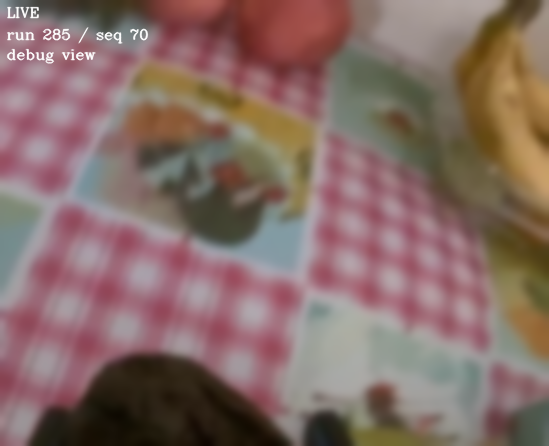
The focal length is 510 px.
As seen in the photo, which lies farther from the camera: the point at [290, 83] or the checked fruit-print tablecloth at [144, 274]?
point at [290, 83]

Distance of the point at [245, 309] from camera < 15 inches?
yes

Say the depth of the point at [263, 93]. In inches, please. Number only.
12.7

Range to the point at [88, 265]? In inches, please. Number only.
8.3

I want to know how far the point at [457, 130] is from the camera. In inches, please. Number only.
12.0

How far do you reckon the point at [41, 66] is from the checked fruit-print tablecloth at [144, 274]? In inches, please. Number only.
5.7

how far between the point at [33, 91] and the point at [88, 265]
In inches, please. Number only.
4.4

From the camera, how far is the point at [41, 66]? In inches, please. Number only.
10.3

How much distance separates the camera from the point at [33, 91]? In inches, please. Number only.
9.8

